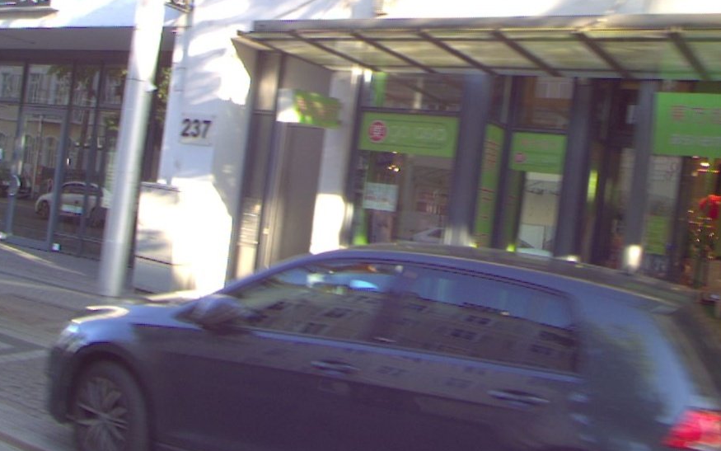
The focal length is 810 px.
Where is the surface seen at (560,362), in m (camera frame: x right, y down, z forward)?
(0.92, 0.60, 3.72)

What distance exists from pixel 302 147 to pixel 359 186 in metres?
3.32

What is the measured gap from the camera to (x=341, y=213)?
9.87 m

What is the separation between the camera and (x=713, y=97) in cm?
793

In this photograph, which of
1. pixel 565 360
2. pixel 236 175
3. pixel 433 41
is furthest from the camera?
pixel 236 175

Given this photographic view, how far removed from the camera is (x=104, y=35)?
12879 millimetres

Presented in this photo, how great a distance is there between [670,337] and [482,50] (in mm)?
5903

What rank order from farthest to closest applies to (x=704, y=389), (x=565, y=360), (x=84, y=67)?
(x=84, y=67), (x=565, y=360), (x=704, y=389)

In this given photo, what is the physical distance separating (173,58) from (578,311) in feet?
36.0

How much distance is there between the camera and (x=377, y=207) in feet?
31.7

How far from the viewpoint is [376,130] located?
31.8 feet

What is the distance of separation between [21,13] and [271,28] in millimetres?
6833

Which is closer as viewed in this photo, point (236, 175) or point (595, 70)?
point (595, 70)

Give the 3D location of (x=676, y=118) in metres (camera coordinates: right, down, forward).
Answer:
(3.18, -1.04, 8.13)

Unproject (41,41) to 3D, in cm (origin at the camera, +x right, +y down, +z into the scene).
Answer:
(-560, -310, 1431)

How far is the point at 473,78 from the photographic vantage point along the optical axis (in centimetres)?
905

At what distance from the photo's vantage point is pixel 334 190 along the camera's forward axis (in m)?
9.85

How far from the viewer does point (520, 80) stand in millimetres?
9697

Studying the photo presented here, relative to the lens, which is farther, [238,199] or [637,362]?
[238,199]

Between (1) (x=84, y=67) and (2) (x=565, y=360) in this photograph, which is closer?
(2) (x=565, y=360)

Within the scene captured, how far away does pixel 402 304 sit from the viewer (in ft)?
13.1

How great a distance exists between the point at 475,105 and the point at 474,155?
1.77 feet

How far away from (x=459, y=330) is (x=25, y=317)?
20.5ft
